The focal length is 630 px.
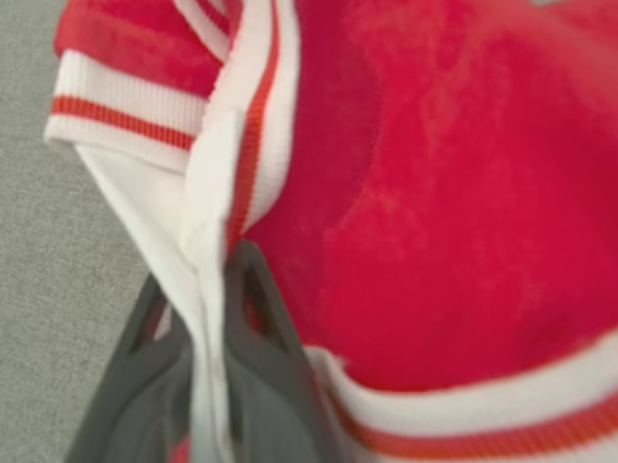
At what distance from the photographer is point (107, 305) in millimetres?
199

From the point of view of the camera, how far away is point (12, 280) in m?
0.233

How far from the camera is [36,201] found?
24.0cm

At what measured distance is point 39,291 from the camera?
0.222m

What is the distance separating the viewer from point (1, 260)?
241 millimetres

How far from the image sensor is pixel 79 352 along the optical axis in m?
0.201

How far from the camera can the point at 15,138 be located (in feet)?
0.858
